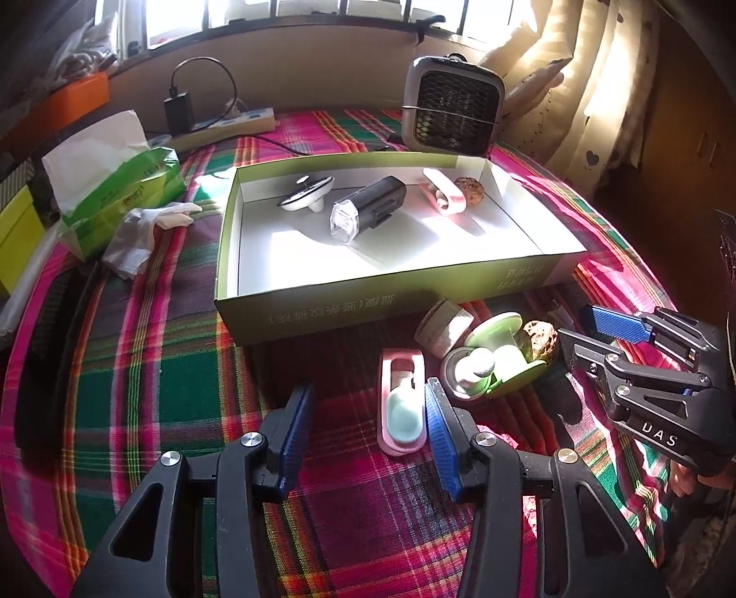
**How far into the scene is the black light seen at [368, 210], counting from the camera?
1. 11 inches 2. 4 inches 3. 7 inches 4. 3 inches**
3

**Give the depth of the power strip seen at [229, 122] relative to the camera.
1. 13 inches 2. 29 inches 3. 19 inches 4. 45 inches**
1

**At what distance from the camera does the pink case seen at [403, 409] appear?
1. 4 inches 2. 2 inches**
1

